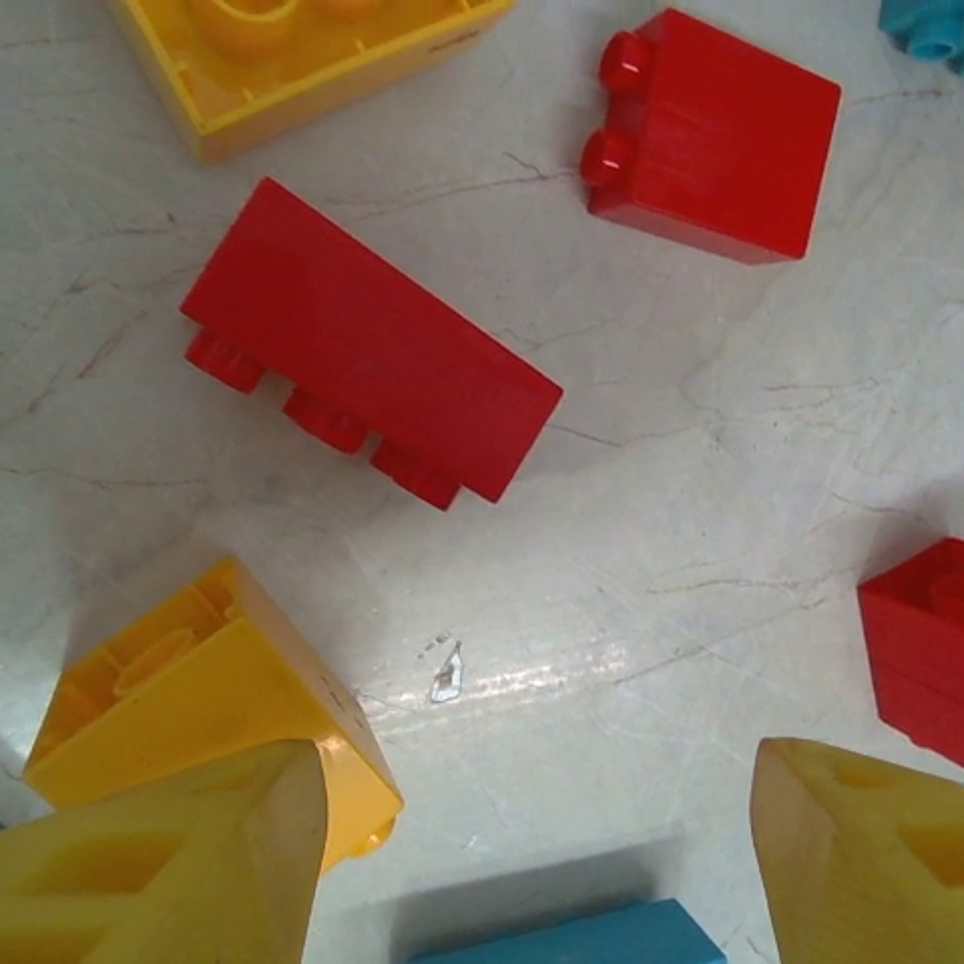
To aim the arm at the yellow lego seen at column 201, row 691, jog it forty-three millimetres to the left and five millimetres up.
